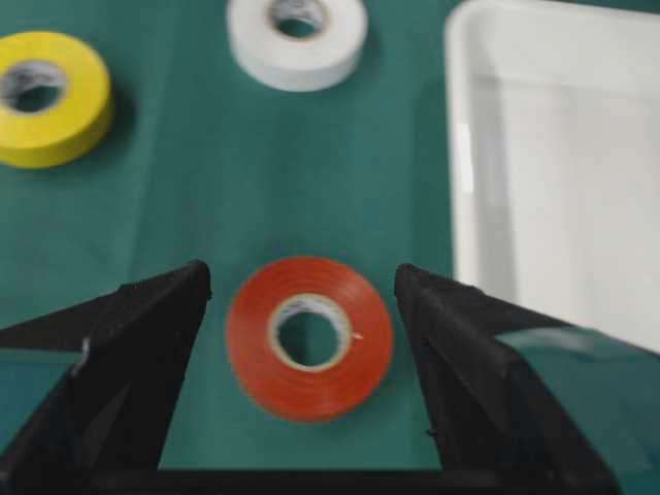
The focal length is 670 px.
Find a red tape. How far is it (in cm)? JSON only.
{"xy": [308, 387], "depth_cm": 29.0}
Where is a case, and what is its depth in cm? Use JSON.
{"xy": [558, 154], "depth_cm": 37.5}
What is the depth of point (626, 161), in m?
0.38
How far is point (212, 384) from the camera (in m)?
0.30
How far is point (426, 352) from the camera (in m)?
0.13
